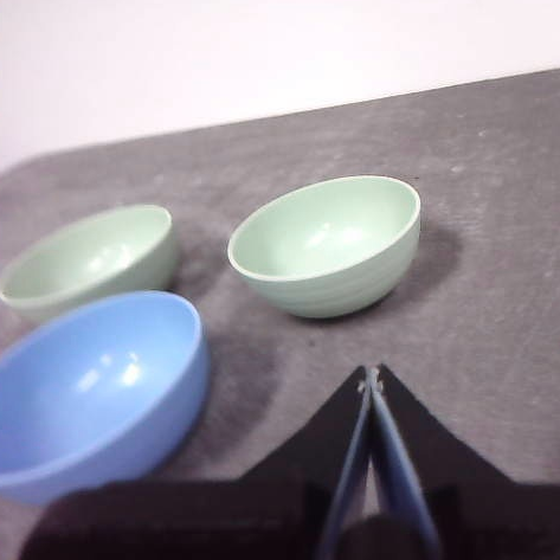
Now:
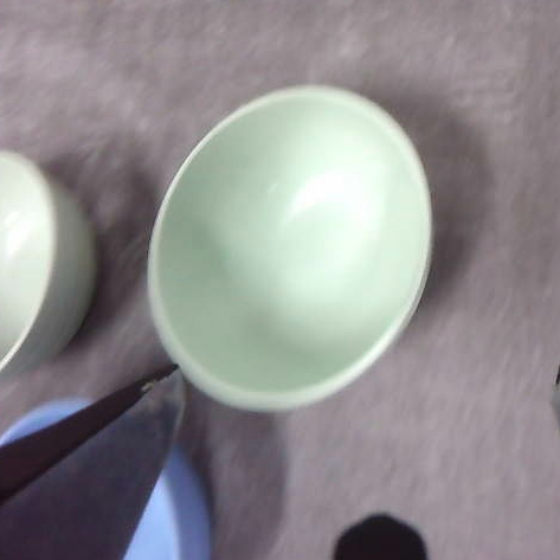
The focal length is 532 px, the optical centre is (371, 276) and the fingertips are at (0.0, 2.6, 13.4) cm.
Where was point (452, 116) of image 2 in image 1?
[439, 228]
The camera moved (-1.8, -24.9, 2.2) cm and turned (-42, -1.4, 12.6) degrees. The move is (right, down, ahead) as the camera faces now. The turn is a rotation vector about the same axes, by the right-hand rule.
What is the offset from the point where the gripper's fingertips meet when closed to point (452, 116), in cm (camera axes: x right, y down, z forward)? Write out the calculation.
Same point in image 1: (439, 228)
Lens distortion: small
Corrected for the turn = (439, 228) rotated by (42, 1.4, -12.6) degrees = (412, -322)
Shift in y = -322 − 116 = -438 px
Pixels from centre = -322 − 276 = -598 px
Depth = (focal length × move down − pixels from centre × move ahead) ÷ shift = (532 × (-24.9) − (-598) × 2.2) ÷ (-438) = (-13246.8 − (-1315.6)) ÷ (-438) = -11931.2 ÷ (-438) = 27.2 cm
Right of the camera = (x − centre x) × depth ÷ focal length = (452 − 371) × 27.2 ÷ 532 = 4.1 cm
Down from the camera = (y − centre y) × depth ÷ focal length = (116 − 276) × 27.2 ÷ 532 = -8.2 cm
From the fingertips = (right, down, depth) − fingertips = (4.1, -8.2, 27.2) − (0.0, 2.6, 13.4) = (4.1, -10.8, 13.8) cm
Is that point where the fingertips would close? no
